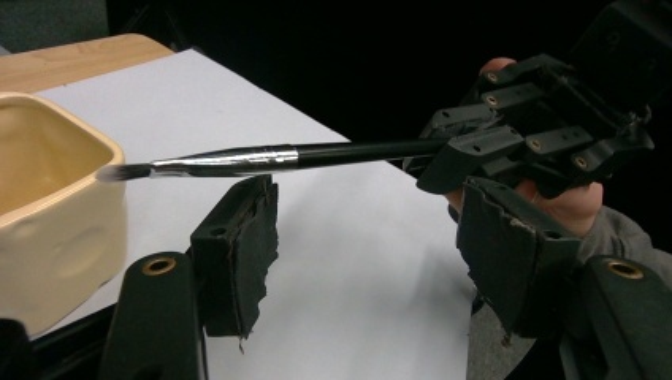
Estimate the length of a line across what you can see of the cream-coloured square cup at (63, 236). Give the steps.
Real span ~ 12.8 cm
Edge pixels: (63, 110), (63, 317)
Span in pixels = 317 - 110 = 207 px
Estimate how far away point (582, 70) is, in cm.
17.5
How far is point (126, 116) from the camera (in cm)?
37.1
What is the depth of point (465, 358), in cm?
31.9
